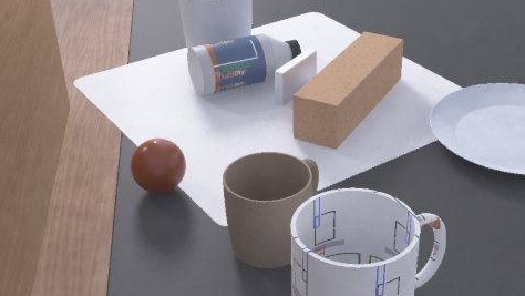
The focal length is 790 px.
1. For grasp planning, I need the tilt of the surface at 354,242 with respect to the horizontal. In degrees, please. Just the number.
90
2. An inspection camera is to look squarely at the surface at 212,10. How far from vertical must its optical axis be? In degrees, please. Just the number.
89
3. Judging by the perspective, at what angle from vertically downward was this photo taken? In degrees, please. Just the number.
58
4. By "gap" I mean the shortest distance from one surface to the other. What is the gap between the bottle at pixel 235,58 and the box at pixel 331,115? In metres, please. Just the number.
0.064
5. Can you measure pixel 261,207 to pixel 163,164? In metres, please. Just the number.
0.155
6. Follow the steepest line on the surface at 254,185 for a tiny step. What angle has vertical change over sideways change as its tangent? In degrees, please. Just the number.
88
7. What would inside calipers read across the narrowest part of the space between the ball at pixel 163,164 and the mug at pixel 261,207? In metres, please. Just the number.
0.082
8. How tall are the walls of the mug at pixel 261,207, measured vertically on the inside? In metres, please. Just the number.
0.073
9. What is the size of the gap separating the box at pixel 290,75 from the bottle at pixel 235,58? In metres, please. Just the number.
0.015
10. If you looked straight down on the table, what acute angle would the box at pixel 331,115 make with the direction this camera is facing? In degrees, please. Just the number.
31
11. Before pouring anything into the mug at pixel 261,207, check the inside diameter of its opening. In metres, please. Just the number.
0.077
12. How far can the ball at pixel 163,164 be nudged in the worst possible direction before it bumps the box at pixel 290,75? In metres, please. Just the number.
0.186
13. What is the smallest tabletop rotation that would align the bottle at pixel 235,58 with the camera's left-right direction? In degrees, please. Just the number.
23
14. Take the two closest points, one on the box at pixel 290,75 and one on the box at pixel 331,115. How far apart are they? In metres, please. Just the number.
0.039
